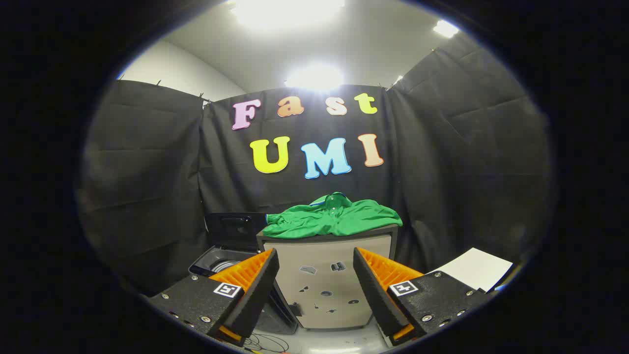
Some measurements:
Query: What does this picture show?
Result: A fisheye view past two gripper fingers shows a green garment lying on a pale cabinet-like unit, with colourful letters on a black curtain behind it.
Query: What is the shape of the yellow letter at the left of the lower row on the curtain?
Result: A capital U
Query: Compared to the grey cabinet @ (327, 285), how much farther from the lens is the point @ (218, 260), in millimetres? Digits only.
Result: 226
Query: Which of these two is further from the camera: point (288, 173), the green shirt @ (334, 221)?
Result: point (288, 173)
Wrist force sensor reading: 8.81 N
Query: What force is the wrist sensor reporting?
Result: 8.81 N
